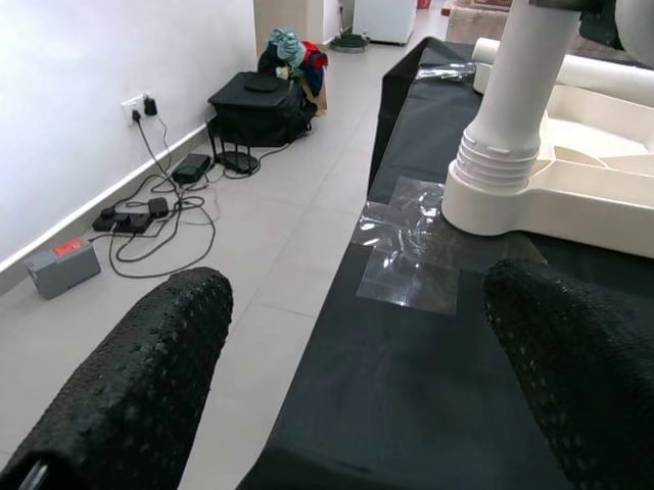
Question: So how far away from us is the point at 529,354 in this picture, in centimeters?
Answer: About 8.3 cm.

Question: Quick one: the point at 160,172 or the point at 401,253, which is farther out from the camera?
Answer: The point at 160,172.

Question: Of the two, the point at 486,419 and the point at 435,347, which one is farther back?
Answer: The point at 435,347.

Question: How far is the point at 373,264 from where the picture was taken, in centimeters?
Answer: About 26.3 cm.

